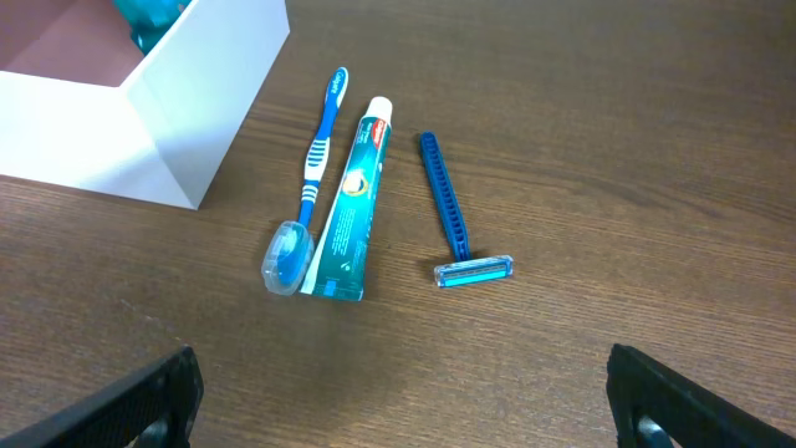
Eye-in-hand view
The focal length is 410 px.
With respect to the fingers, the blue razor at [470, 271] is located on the right.
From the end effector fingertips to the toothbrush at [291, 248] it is 13.4 centimeters.
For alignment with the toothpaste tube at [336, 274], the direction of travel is left.
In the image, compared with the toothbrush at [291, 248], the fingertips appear lower.
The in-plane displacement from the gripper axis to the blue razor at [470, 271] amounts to 4.1 centimeters to the right and 4.4 centimeters down.
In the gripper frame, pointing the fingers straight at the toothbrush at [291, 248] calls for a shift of 5.5 centimeters to the left and 3.1 centimeters down.
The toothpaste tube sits 22.0 centimeters from the camera.
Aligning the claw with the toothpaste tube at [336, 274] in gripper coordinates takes 3.2 centimeters to the left and 4.6 centimeters down.
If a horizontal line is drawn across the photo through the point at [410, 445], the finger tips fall above it.
